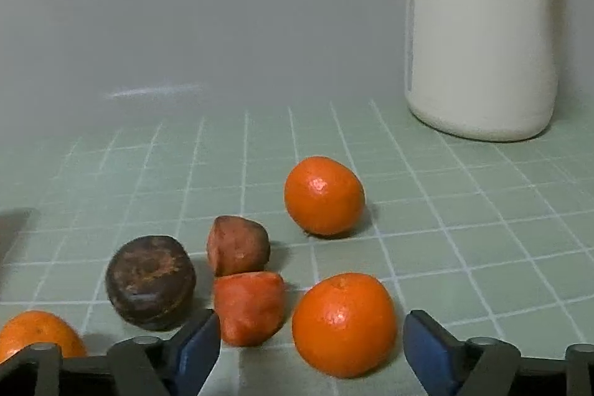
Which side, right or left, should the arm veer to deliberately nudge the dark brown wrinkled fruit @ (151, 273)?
left

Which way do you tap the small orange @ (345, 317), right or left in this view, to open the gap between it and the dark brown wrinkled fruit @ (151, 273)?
right

